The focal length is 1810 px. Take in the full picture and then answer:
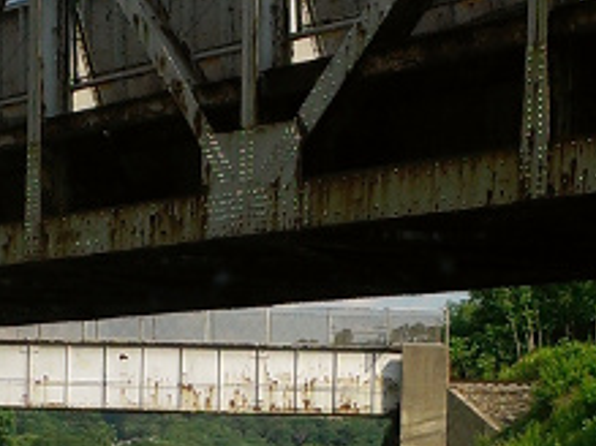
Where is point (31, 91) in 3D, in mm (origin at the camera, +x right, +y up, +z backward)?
(-3259, 1613, -21991)

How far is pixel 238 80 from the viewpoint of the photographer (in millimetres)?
19884

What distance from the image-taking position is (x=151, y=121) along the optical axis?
2116 cm

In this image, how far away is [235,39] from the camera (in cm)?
2162

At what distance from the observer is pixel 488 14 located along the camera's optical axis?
18.8m

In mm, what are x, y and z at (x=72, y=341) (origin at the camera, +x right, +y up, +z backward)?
(-7958, -4171, -63646)

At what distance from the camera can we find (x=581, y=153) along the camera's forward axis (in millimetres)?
15990

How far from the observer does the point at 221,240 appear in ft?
63.5

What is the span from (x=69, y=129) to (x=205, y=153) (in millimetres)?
2992

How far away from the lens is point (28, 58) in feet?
73.5

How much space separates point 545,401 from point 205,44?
4104cm

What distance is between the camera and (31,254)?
2171 centimetres

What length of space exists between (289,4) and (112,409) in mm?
46577

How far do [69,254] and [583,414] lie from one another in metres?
36.6

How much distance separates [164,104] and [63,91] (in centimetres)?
209

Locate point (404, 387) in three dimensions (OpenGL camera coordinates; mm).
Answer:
(3887, -6053, -67241)

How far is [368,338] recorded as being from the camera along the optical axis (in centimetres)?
6782

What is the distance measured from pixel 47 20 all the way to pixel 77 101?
1.74m
